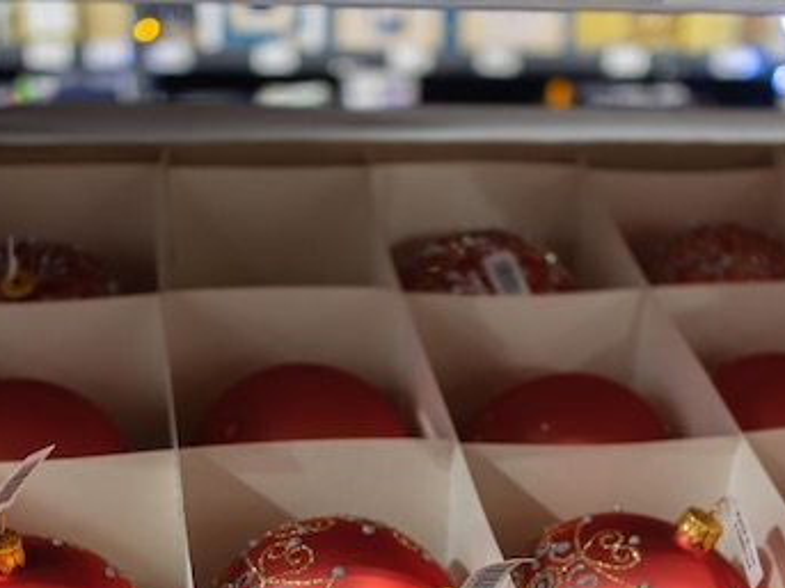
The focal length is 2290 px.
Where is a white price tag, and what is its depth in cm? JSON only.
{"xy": [742, 541], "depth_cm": 66.7}
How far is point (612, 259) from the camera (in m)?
0.85
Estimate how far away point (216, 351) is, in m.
0.80
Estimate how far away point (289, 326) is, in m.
0.80
